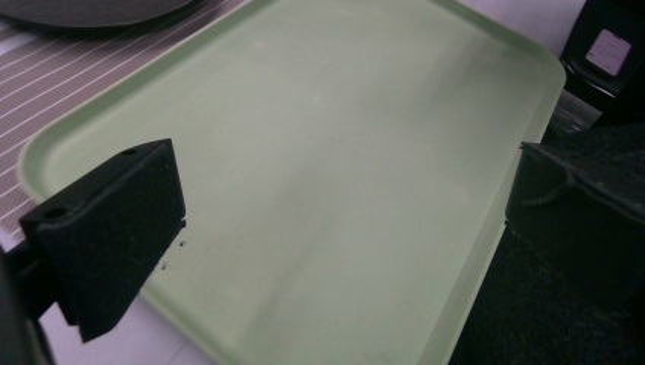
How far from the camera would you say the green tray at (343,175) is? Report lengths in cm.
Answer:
22.6
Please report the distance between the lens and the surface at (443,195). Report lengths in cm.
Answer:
23.1
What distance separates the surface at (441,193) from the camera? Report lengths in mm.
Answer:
231
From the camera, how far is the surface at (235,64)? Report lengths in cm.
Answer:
26.1
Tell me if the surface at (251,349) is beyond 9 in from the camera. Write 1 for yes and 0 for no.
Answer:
0
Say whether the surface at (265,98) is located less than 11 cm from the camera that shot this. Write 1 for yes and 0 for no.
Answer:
0
